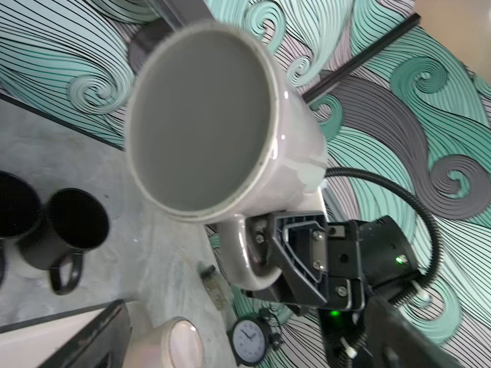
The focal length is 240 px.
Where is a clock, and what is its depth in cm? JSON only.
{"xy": [252, 337], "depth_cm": 61.5}
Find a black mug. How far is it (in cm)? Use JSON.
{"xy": [73, 228], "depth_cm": 37.7}
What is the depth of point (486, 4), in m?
0.622
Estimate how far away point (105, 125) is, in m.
0.638
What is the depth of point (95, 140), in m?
0.614
